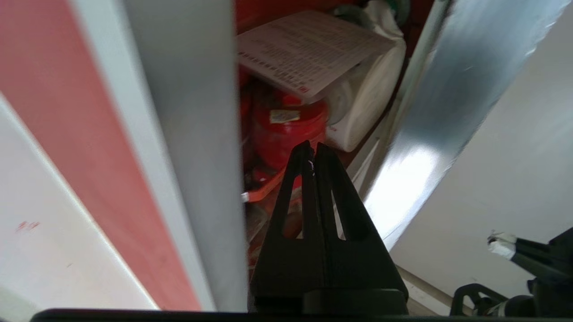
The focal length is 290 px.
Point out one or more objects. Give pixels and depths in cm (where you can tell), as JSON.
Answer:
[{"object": "inspection card", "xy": [305, 49], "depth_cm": 36.8}, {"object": "red valve", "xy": [287, 130], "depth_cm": 38.2}, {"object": "fire hydrant cabinet", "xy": [193, 133]}, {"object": "rolled white hose", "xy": [367, 107]}]

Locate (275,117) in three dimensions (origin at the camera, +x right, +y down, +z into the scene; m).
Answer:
(-0.015, -0.061, 0.381)

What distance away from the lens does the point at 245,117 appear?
0.40 meters

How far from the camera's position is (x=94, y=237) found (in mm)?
328

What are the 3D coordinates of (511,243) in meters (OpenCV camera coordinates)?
(0.247, 0.088, 0.317)

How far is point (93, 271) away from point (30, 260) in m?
0.08

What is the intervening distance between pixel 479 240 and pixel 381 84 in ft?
2.19

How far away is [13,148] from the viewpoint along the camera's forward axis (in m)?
0.23

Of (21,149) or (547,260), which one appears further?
(547,260)

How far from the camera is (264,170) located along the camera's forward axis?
16.35 inches

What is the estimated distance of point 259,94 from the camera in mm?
399

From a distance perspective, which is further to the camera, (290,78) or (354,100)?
(354,100)

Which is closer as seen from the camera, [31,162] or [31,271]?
[31,162]

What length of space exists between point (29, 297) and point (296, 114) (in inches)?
13.81

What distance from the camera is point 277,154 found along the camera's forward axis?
39.9cm

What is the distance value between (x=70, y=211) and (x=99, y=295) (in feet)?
0.47

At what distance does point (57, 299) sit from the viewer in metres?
0.32

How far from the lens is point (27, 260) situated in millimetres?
276
